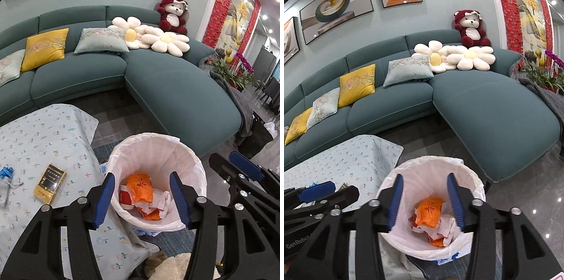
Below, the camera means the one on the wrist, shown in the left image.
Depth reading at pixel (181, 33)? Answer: 1.22 m
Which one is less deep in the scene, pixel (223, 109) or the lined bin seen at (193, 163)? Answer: the lined bin seen at (193, 163)
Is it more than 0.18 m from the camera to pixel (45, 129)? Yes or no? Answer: yes
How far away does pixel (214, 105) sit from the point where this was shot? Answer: 0.64 m
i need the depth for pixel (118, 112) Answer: 1.06 m
